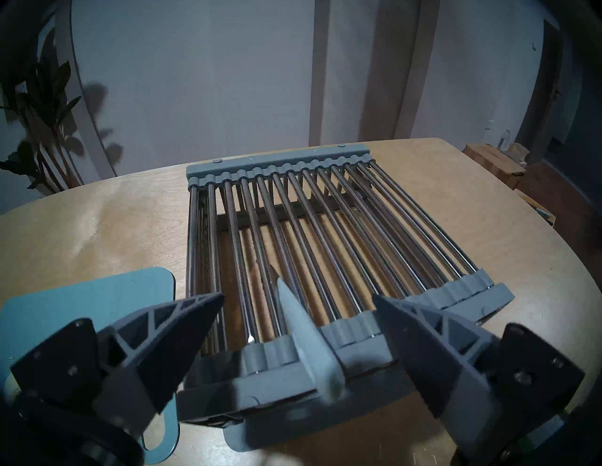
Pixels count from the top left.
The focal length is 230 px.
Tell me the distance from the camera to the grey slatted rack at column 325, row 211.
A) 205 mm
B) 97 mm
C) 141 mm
A) 205 mm

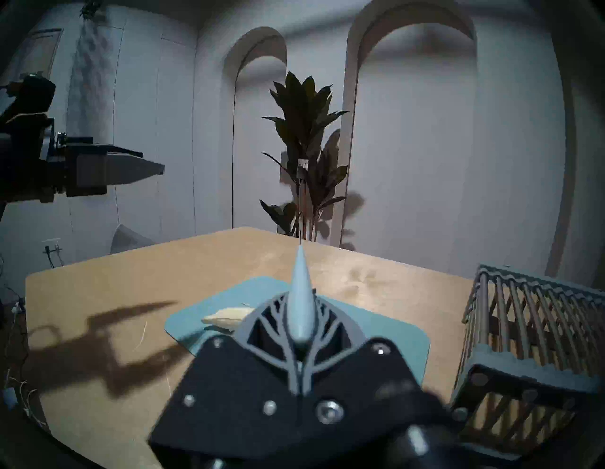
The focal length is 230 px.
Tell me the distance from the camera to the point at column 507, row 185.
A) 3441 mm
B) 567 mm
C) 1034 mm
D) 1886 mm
C) 1034 mm

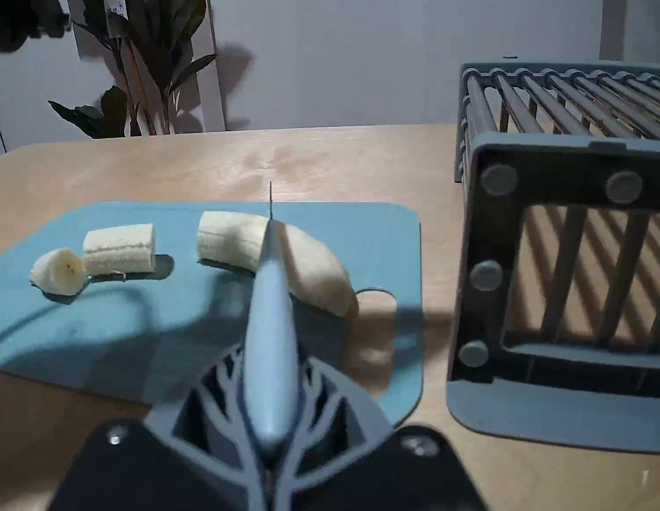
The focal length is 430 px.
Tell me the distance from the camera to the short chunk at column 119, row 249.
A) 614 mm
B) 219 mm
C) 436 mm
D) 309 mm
B) 219 mm

